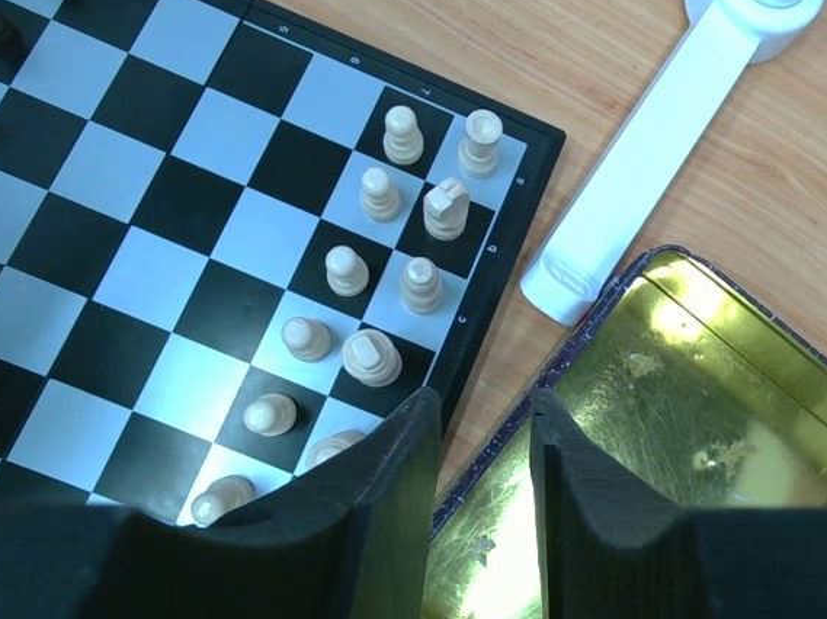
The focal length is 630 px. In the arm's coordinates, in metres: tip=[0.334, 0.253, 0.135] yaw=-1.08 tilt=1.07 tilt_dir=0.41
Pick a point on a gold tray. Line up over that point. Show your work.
Gold tray: pixel (688, 379)
Where the gripper would land: (457, 424)
Error right in the image: about 0.099 m
Error up in the image: about 0.021 m
Image right, in the arm's axes = (cos(yaw), sin(yaw)) = (cos(-1.08), sin(-1.08)) = (0.471, -0.882)
Image up, in the arm's axes = (-sin(yaw), cos(yaw)) = (0.882, 0.471)
Move = error right * image right + error up * image up = 0.099 * (0.471, -0.882) + 0.021 * (0.882, 0.471) = (0.065, -0.077) m
Goal = tip + move = (0.334, 0.253) + (0.065, -0.077) = (0.399, 0.176) m
Length of the move = sqrt(0.065^2 + (-0.077)^2) = 0.101 m
Lined up before the move (within 0.02 m)? 0.101 >= 0.02, so no
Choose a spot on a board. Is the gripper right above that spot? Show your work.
Board: pixel (131, 212)
Where the gripper would land: (457, 424)
Error right in the image: about -0.127 m
Error up in the image: about 0.078 m
Image right, in the arm's axes = (cos(yaw), sin(yaw)) = (cos(-1.08), sin(-1.08)) = (0.471, -0.882)
Image up, in the arm's axes = (-sin(yaw), cos(yaw)) = (0.882, 0.471)
Move = error right * image right + error up * image up = -0.127 * (0.471, -0.882) + 0.078 * (0.882, 0.471) = (0.009, 0.149) m
Goal = tip + move = (0.334, 0.253) + (0.009, 0.149) = (0.343, 0.402) m
Length of the move = sqrt(0.009^2 + 0.149^2) = 0.149 m
Lined up (within 0.02 m)? 0.149 >= 0.02, so no
